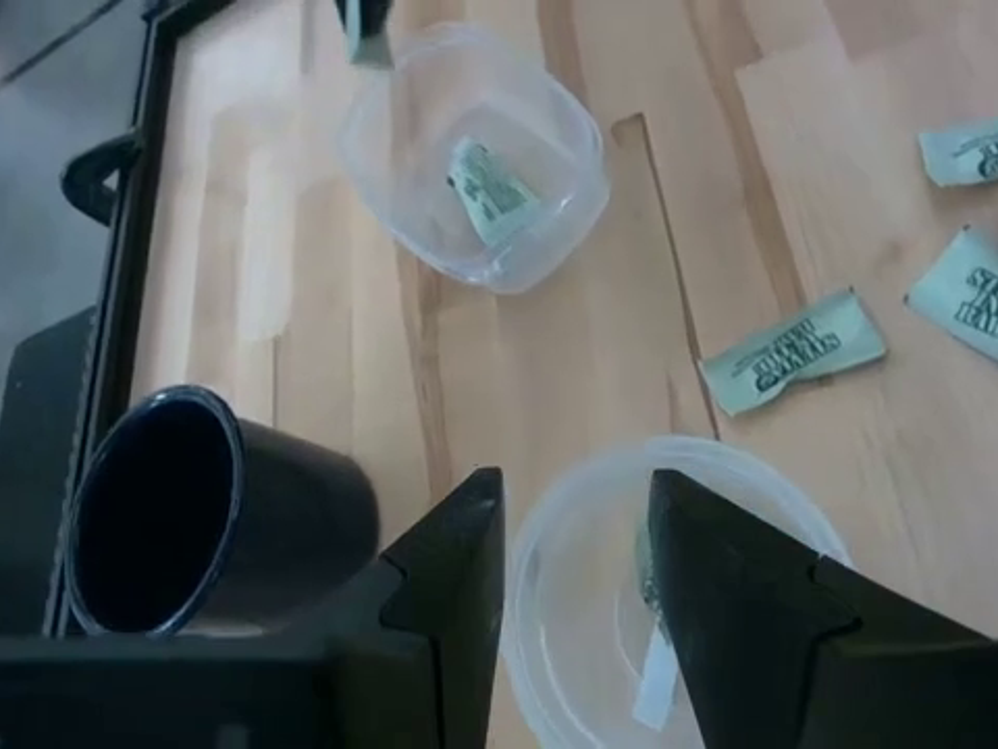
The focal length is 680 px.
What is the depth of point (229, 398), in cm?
39.1
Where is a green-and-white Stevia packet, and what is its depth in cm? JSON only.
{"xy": [500, 200], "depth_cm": 33.3}
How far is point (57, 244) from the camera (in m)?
2.398
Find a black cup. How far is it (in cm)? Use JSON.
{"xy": [213, 575], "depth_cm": 23.3}
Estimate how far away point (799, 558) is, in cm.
7.3
